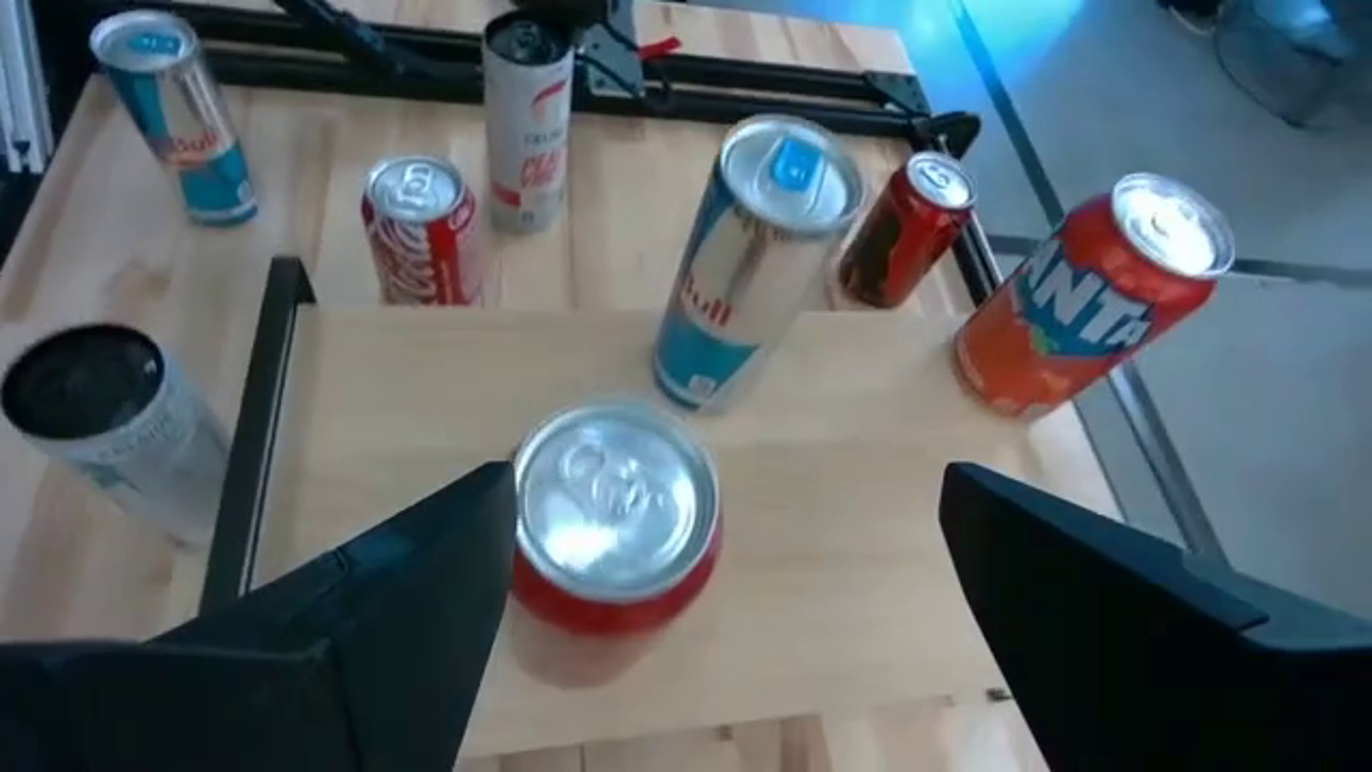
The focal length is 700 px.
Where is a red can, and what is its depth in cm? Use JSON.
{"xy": [612, 520], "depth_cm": 17.9}
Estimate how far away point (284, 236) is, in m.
0.508
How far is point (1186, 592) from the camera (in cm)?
6.5
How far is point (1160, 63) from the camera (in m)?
2.629
